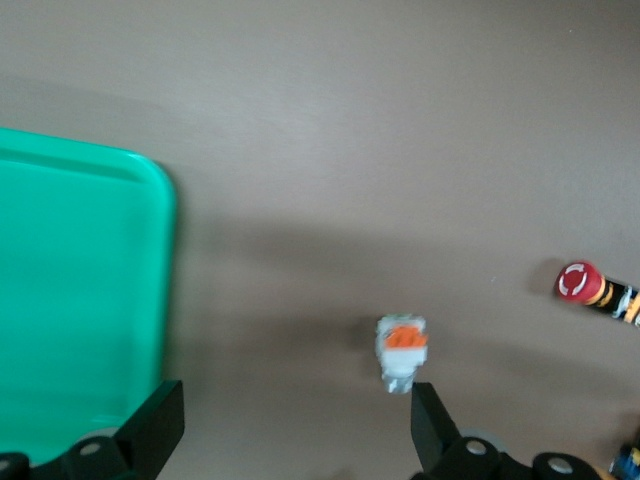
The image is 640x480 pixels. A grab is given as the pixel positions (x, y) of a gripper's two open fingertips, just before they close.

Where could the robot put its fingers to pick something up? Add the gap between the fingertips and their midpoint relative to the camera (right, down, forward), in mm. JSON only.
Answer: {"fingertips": [[363, 353], [432, 353]], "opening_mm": 67, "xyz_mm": [71, 103, 366]}

